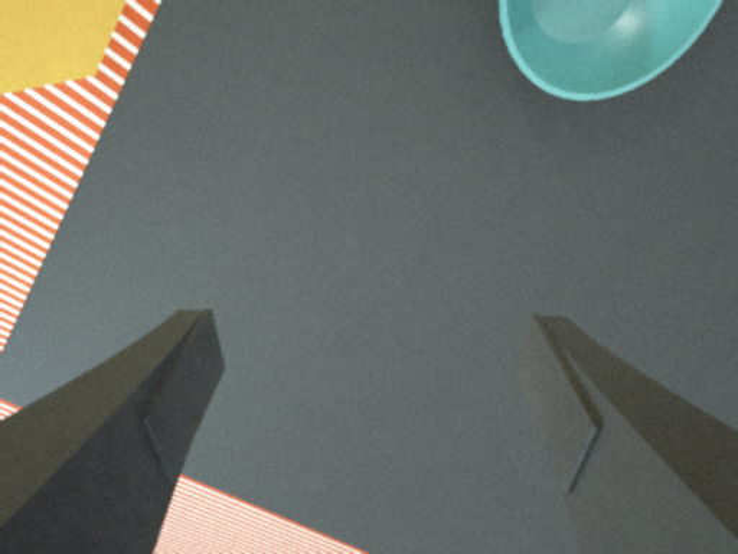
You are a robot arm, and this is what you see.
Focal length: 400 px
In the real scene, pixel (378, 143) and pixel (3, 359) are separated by 40.9cm, point to point.
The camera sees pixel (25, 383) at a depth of 40.1cm.
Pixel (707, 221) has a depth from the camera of 29.3cm.
